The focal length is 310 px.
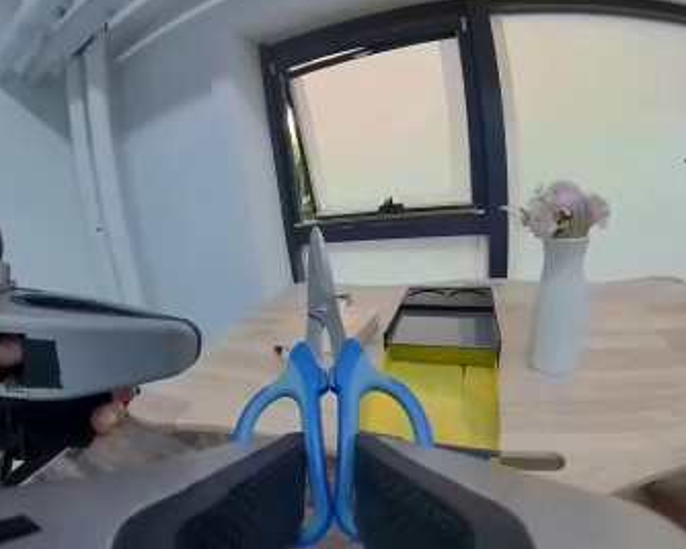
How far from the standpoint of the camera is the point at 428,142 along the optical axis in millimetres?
1330

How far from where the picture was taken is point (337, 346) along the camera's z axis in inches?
5.46

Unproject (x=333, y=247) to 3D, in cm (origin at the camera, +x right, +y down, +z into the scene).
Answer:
(-4.3, -12.6, 144.7)

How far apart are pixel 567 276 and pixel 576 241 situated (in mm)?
59

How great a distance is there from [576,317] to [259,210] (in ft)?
3.742

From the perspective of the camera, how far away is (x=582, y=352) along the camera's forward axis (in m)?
0.510

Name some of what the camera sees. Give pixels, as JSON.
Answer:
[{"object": "scissors", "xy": [323, 377]}]

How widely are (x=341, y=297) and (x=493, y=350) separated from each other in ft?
1.773

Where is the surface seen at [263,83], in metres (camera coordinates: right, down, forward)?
(-0.355, -0.878, 1.271)

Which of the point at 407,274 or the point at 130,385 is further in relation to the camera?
the point at 407,274

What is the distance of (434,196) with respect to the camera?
1.417 m

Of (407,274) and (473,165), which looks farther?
(407,274)

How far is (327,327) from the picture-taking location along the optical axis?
0.466ft

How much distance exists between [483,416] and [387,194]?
122.0 cm

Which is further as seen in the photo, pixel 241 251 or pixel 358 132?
pixel 358 132

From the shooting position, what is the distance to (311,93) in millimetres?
1377

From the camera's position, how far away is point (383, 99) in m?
1.305

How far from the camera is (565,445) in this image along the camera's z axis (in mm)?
331
